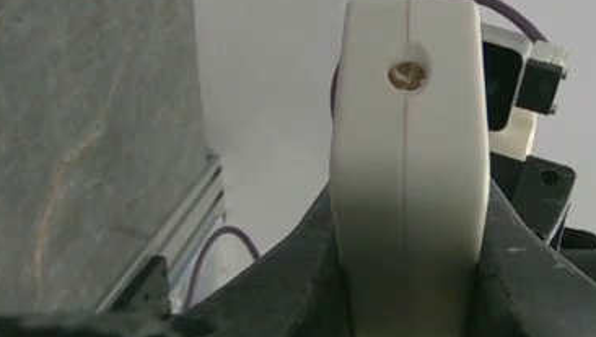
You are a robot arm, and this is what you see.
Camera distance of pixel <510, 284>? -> 8.5 centimeters
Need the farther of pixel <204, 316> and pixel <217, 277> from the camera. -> pixel <217, 277>
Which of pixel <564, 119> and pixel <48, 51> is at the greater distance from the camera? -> pixel <564, 119>
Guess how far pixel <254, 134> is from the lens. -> 81.6 centimeters
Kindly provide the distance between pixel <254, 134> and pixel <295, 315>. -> 74.0 centimeters
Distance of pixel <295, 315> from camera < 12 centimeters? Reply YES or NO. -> YES
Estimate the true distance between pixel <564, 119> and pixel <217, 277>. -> 43.3 centimeters
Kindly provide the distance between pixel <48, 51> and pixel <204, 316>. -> 41.8 centimeters
